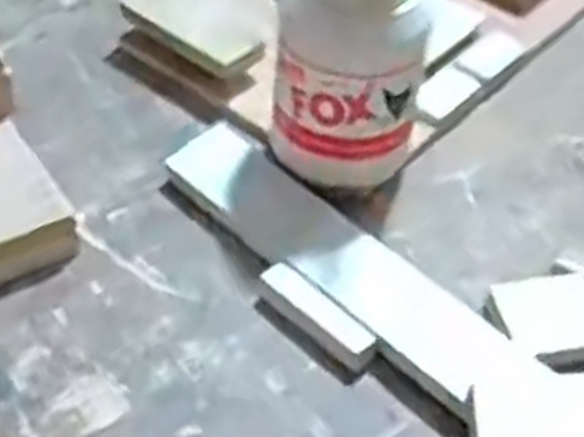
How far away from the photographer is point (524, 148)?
0.803m

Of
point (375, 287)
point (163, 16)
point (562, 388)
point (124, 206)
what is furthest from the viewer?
point (163, 16)

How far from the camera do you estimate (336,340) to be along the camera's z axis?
2.095 feet

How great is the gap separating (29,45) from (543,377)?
1.569 ft

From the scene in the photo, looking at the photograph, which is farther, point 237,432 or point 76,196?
point 76,196

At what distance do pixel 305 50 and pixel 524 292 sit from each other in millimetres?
203

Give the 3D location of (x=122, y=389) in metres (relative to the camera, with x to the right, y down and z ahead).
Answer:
(-0.096, 0.097, 0.618)

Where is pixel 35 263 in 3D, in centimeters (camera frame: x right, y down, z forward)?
(-15.7, 2.7, 66.2)

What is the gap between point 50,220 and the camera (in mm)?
670

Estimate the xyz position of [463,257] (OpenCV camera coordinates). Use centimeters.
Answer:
(11.3, 2.6, 70.9)

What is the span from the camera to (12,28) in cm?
86.6

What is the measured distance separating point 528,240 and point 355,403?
0.186 meters

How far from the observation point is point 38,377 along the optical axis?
24.39 inches

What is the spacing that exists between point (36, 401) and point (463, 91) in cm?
39.2

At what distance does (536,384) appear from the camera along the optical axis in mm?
589

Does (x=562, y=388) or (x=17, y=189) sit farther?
(x=17, y=189)

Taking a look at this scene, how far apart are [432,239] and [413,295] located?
8.0cm

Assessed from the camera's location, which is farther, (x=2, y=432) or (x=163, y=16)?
(x=163, y=16)

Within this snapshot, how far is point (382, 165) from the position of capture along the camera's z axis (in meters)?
0.722

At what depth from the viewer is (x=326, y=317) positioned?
64.3cm

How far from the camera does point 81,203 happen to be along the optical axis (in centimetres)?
72.1

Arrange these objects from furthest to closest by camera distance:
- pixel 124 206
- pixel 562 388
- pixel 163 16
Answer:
pixel 163 16, pixel 124 206, pixel 562 388

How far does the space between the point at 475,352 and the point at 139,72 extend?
0.356 metres
